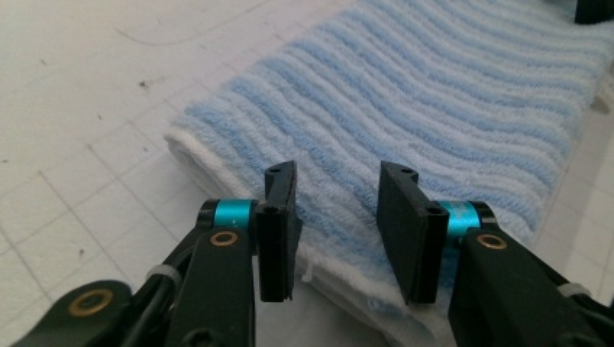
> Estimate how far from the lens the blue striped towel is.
15.4 cm.
